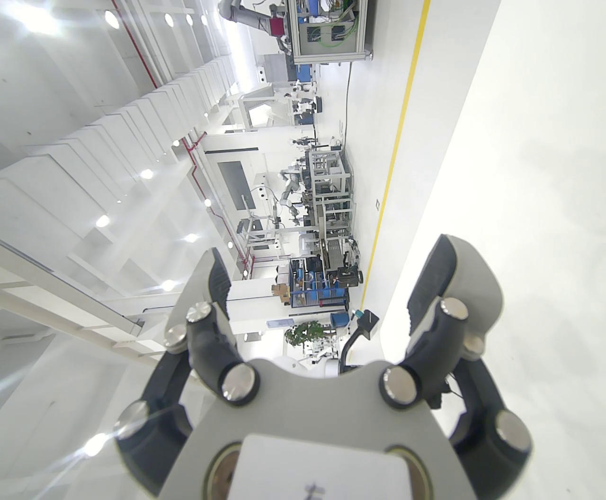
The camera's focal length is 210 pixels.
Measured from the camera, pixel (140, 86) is 3.57m away.
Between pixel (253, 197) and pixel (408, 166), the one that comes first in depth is pixel (408, 166).
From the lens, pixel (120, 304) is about 3.78m away.
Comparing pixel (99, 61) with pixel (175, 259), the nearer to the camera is pixel (99, 61).
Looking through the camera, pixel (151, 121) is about 3.20m away.
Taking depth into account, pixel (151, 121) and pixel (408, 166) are 3.76m apart.
